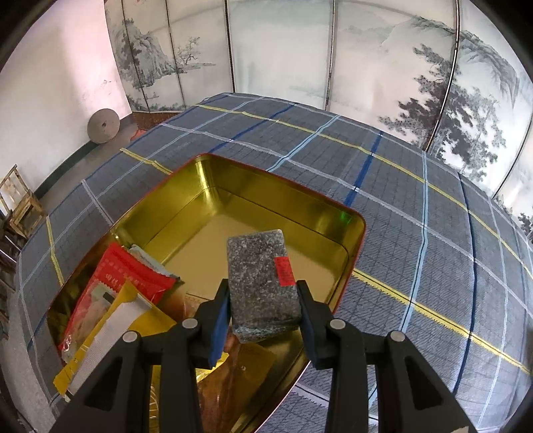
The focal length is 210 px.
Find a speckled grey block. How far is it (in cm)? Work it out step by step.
Pixel: (262, 283)
Opposite edges: (229, 290), (295, 281)
Size in the image = sqrt((295 - 229)**2 + (290 - 281)**2) = 67 px
True size ~ 3.4 cm
Depth = focal length * true size / size in the image = 210 * 3.4 / 67 = 10.7 cm
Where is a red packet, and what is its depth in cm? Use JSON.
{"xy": [133, 276], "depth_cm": 11.3}
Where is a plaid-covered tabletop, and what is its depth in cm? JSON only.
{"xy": [416, 206], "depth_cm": 21.5}
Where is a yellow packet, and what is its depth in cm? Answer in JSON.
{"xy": [110, 320], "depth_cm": 7.5}
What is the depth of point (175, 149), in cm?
30.2
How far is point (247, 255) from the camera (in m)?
0.113
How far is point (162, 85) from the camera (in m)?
1.103
